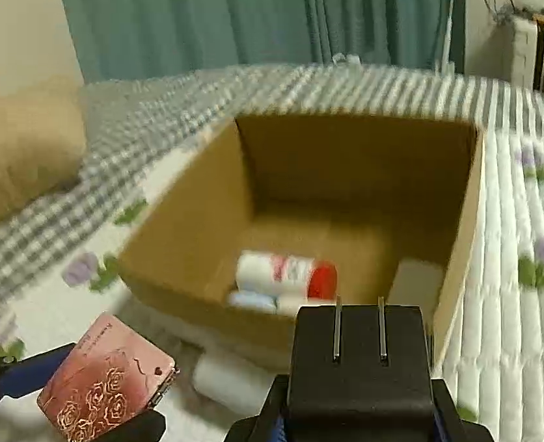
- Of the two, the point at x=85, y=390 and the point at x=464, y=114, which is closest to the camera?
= point at x=85, y=390
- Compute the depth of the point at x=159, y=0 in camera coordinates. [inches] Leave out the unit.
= 51.4
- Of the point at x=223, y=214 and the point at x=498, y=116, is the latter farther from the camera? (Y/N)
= Y
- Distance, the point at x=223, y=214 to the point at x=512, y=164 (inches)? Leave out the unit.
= 12.2
